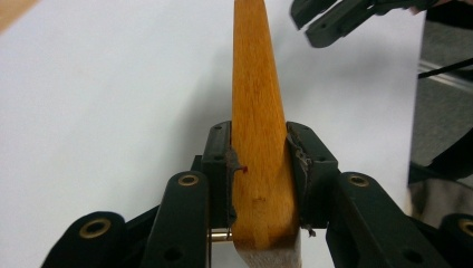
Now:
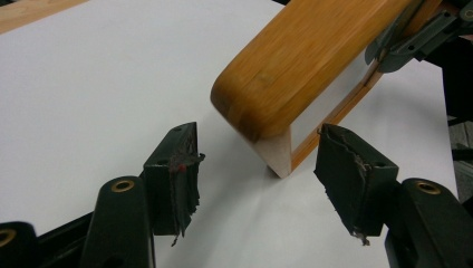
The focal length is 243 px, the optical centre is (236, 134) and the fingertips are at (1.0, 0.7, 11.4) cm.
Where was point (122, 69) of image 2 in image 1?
[77, 86]
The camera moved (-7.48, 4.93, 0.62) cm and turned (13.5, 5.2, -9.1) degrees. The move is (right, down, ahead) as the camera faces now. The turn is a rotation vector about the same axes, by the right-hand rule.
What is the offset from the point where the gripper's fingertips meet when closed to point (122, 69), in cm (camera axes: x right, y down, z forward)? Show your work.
In image 1: (77, 86)
Lens distortion: small
Without the rotation = (77, 86) rotated by (-13.5, -5.2, 9.1) degrees = (55, 115)
Parallax in x = 55 - 122 = -67 px
Pixels from centre = 55 - 236 = -181 px
Depth = (focal length * move right - pixels from centre * move ahead) / parallax = (243 * (-7.48) - (-181) * 0.62) / (-67) = (-1817.64 - (-112.22)) / (-67) = -1705.42 / (-67) = 25.5 cm
Right of the camera = (x - centre x) * depth / focal length = (122 - 236) * 25.5 / 243 = -12.0 cm
Down from the camera = (y - centre y) * depth / focal length = (69 - 134) * 25.5 / 243 = -6.8 cm
From the fingertips = (right, down, depth) - fingertips = (-12.0, -6.8, 25.5) - (1.0, 0.7, 11.4) = (-13.0, -7.5, 14.1) cm
If I closed now, would that point be between the fingertips? no
